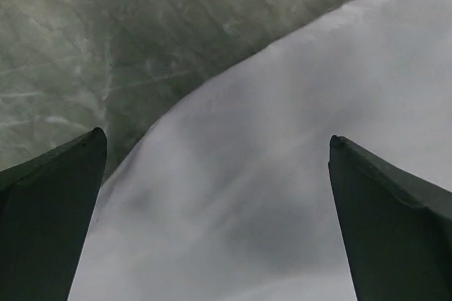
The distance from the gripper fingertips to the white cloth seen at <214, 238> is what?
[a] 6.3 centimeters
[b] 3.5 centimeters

[a] 6.3 centimeters

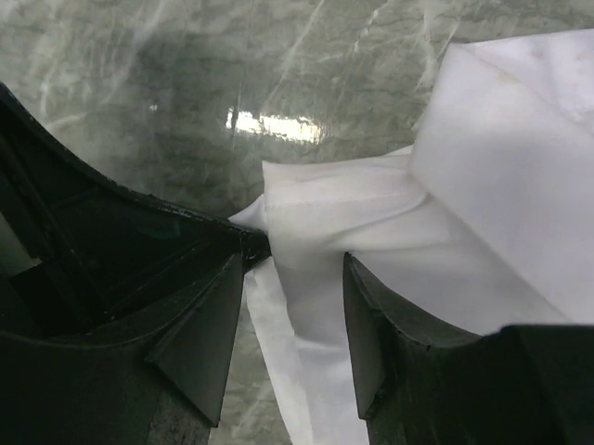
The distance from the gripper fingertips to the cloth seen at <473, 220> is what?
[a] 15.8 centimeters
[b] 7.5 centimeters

[b] 7.5 centimeters

